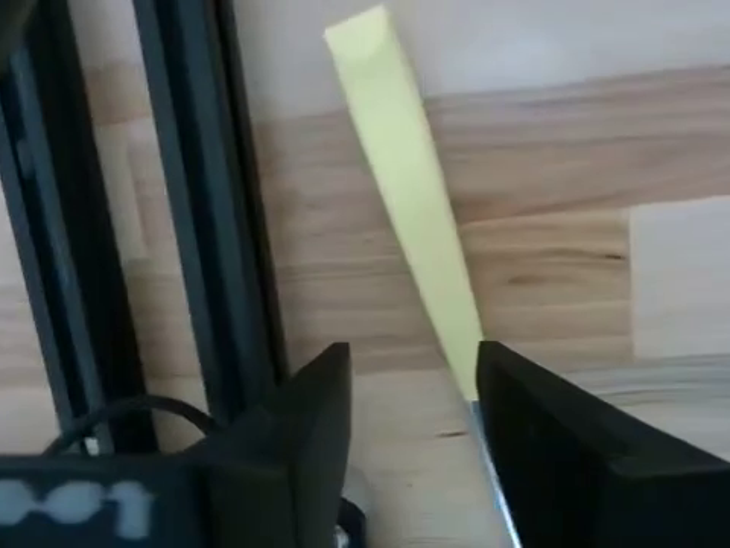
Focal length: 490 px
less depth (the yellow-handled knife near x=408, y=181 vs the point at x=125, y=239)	the yellow-handled knife near x=408, y=181
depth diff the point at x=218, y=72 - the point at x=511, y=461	5.7 cm
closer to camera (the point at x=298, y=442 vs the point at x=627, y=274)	the point at x=298, y=442
